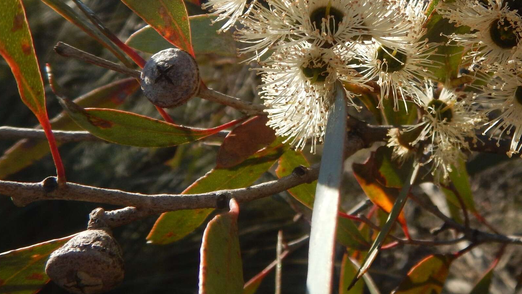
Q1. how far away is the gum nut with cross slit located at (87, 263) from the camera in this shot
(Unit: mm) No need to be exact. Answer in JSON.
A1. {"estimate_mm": 103}

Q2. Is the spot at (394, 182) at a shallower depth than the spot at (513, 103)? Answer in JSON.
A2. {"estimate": false}

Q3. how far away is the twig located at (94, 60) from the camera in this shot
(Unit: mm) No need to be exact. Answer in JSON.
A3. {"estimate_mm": 119}

